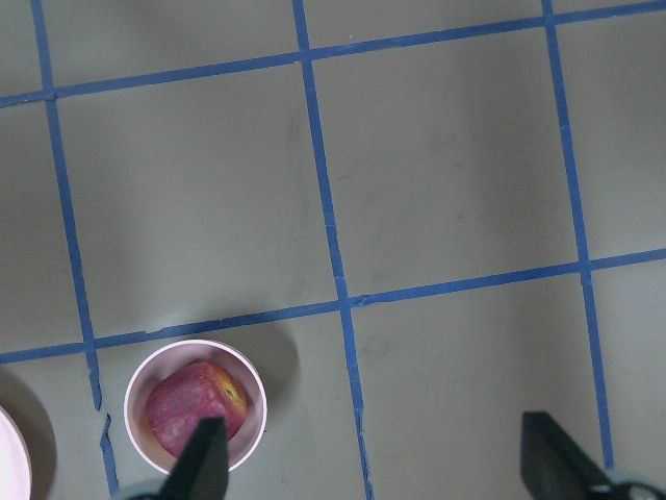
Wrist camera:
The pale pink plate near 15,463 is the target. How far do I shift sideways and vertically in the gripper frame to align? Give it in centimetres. To center the pale pink plate near 15,463 on the tool axis, the gripper moves 31.3 centimetres left and 16.9 centimetres down.
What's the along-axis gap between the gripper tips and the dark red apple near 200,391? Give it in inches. 9.9 inches or so.
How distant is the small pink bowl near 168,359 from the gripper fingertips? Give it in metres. approx 0.333 metres
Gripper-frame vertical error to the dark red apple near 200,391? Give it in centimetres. For the arm to point straight at the dark red apple near 200,391, its up/down shift in the end effector's frame is 9.1 centimetres down.
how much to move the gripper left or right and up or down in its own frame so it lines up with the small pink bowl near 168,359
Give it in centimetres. The in-plane displacement from the gripper axis to the small pink bowl near 168,359 amounts to 16.9 centimetres left and 7.2 centimetres down.
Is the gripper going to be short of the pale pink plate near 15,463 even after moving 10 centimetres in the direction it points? Yep.
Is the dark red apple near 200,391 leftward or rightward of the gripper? Left, I think.
